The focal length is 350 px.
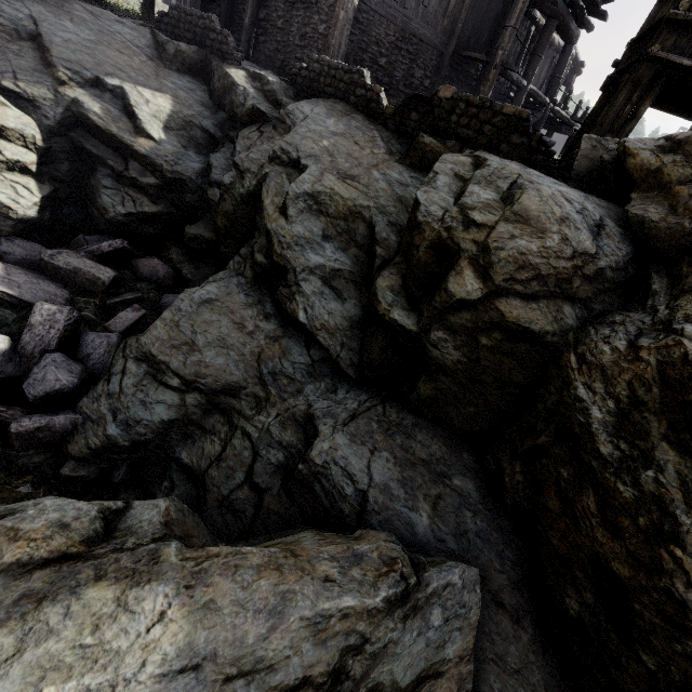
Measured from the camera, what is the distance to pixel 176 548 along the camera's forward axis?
2.71 metres

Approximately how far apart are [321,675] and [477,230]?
4232 mm

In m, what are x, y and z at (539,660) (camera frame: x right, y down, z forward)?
(2.05, 3.33, 3.67)

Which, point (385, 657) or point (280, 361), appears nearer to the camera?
point (385, 657)

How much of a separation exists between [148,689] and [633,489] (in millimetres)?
3736

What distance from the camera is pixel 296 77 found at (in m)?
8.81

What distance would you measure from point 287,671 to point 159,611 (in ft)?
3.12

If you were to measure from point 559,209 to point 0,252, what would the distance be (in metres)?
9.57

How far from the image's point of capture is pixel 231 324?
232 inches

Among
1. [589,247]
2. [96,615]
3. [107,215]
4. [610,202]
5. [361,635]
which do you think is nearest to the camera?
[96,615]

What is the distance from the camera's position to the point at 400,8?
35.3 ft

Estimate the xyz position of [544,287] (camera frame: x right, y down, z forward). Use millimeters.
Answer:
(2163, -642, 3771)

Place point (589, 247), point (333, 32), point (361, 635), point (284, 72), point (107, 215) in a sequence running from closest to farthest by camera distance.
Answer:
point (361, 635) < point (589, 247) < point (107, 215) < point (333, 32) < point (284, 72)

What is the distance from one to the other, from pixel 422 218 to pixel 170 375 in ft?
14.4

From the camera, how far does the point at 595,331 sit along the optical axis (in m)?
3.62

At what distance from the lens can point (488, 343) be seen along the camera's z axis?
12.9 feet

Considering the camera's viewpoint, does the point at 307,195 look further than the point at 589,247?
Yes

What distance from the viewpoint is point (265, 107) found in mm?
8445

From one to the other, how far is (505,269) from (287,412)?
3.49 meters

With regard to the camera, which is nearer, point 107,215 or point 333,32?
point 107,215

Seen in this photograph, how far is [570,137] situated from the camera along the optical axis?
1823 centimetres

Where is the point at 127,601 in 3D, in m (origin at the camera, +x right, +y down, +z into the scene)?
(-1.45, 1.70, 2.29)

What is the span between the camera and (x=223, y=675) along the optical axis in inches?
86.4
